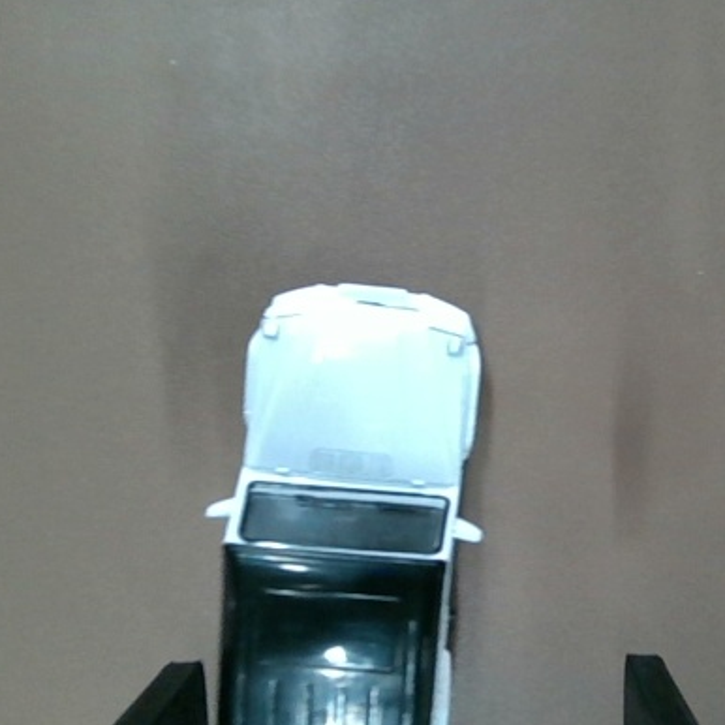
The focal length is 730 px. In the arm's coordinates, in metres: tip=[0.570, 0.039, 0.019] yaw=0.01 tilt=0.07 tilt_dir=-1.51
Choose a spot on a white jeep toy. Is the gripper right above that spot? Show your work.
White jeep toy: at (350, 585)
Where the gripper would land: (418, 677)
Offset right in the picture ≈ -0.010 m
Offset up in the picture ≈ 0.034 m
Picture right, in the arm's axes = (cos(yaw), sin(yaw)) = (cos(0.01), sin(0.01)) = (1.000, 0.010)
Picture up, in the arm's axes = (-sin(yaw), cos(yaw)) = (-0.010, 1.000)
Move = offset right × picture right + offset up × picture up = -0.010 × (1.000, 0.010) + 0.034 × (-0.010, 1.000) = (-0.010, 0.034) m
New position = tip + move = (0.570, 0.039) + (-0.010, 0.034) = (0.560, 0.073) m
Distance to move = √((-0.010)² + 0.034²) = 0.035 m
Lined up (within 0.02 m)? 0.035 ≥ 0.02, so no
